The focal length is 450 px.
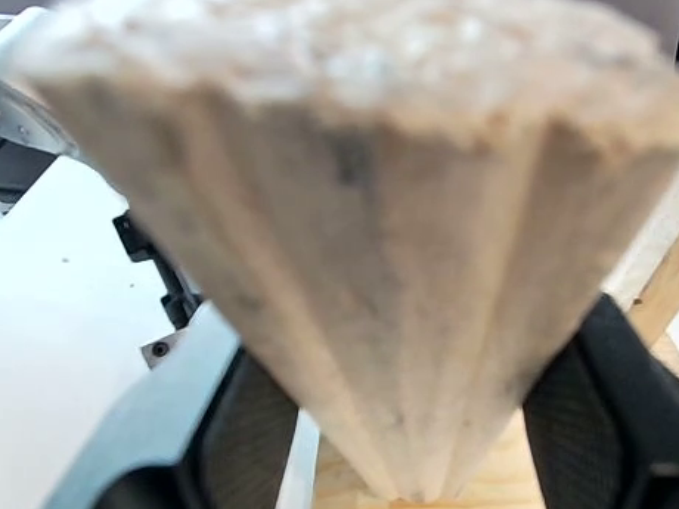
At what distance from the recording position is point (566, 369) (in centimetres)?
6.2

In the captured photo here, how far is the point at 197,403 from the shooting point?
6.1cm

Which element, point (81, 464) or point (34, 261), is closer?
point (81, 464)

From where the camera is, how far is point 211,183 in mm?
48

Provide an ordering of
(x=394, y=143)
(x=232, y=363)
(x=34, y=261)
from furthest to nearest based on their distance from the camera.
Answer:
(x=34, y=261) > (x=232, y=363) > (x=394, y=143)

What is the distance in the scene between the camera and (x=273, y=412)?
2.94 inches

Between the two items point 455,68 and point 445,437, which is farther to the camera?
point 445,437

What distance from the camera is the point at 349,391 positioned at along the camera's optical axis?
0.071 metres

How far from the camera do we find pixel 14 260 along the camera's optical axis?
347 mm

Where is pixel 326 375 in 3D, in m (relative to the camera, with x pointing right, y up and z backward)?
(-0.002, -0.018, -0.068)

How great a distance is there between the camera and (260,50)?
4.6cm

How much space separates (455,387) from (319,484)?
0.554 feet

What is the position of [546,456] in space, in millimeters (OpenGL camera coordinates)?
(33, -33, -68)

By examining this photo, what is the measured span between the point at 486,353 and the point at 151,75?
52mm

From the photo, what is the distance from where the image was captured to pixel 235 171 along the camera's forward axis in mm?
47

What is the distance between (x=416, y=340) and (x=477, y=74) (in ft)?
0.110

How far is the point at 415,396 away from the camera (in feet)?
0.229

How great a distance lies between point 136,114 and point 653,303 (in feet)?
0.736

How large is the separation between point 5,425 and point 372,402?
26.2cm

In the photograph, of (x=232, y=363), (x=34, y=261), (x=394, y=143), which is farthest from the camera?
(x=34, y=261)

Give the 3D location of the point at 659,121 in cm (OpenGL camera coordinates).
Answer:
(3.4, 1.4, -4.4)

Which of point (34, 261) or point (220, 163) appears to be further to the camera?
point (34, 261)
